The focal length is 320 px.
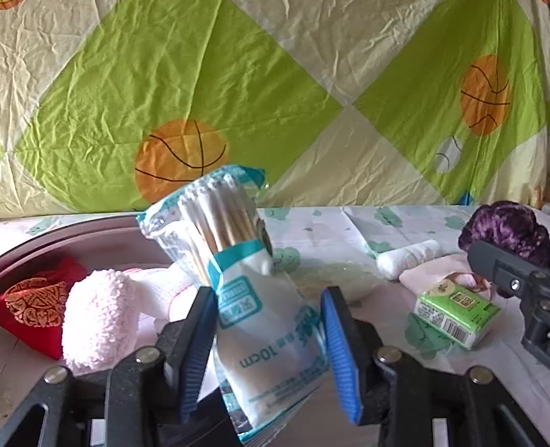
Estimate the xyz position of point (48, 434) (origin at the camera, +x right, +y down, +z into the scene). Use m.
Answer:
(-0.047, 0.045, 0.042)

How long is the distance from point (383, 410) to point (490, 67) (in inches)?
24.83

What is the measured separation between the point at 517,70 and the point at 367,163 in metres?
0.397

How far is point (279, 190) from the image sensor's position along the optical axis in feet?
1.667

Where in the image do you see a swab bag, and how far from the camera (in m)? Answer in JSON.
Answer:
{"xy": [250, 301], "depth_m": 0.106}

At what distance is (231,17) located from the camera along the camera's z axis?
1.196ft

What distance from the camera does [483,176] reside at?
0.528 m

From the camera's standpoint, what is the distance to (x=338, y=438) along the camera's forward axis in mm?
157

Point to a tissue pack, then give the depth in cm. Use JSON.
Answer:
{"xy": [459, 317], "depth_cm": 21.9}

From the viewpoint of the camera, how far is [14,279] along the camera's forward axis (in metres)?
0.222

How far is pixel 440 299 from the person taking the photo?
0.241m

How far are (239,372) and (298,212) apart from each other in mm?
407

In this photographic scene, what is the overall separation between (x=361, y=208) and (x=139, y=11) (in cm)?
46.8

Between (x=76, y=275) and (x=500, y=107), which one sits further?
(x=500, y=107)

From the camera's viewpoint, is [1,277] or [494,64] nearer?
[1,277]

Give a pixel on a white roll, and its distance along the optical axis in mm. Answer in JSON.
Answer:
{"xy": [410, 258], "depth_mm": 316}

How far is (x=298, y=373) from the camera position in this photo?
0.101 meters

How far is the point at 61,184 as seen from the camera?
432 millimetres

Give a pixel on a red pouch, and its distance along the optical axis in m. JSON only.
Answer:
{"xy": [31, 307], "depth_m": 0.193}

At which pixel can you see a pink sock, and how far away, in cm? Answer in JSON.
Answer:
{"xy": [98, 322], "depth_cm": 16.9}

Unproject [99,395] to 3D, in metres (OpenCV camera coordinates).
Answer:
(-0.045, 0.045, 0.063)
